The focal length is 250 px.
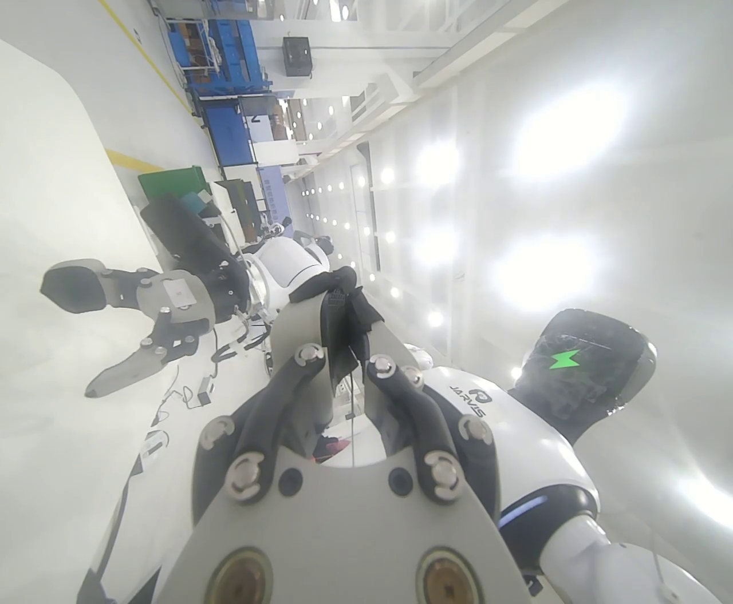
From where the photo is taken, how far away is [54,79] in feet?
1.487

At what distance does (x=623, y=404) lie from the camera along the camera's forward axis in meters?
0.459

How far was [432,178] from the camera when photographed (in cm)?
496.2

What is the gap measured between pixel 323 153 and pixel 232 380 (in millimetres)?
6229

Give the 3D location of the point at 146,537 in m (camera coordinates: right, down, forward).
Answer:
(-1.041, 1.201, 1.286)

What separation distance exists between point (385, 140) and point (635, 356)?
6.740 metres

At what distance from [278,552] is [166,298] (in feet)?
0.894

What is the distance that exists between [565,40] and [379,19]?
3.117 meters

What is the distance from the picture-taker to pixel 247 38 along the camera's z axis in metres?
4.304

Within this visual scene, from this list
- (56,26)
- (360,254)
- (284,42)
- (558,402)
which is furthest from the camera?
(360,254)

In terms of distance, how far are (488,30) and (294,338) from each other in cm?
507.6

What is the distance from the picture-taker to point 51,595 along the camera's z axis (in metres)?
0.250

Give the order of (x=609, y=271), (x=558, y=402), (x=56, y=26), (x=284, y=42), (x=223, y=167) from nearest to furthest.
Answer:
(x=558, y=402), (x=56, y=26), (x=609, y=271), (x=284, y=42), (x=223, y=167)

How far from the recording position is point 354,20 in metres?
4.621

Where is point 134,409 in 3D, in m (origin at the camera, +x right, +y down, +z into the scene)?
(-0.373, 0.187, 0.437)

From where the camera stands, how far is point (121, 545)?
3.767 ft

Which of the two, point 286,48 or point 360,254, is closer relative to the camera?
point 286,48

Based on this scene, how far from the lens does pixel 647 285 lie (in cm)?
274.1

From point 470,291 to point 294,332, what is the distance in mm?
5156

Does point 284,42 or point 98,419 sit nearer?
point 98,419

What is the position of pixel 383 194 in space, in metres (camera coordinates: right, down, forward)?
(0.771, -2.656, 6.386)

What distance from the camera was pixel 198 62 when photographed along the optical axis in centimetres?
438.6

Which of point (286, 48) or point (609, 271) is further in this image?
point (286, 48)
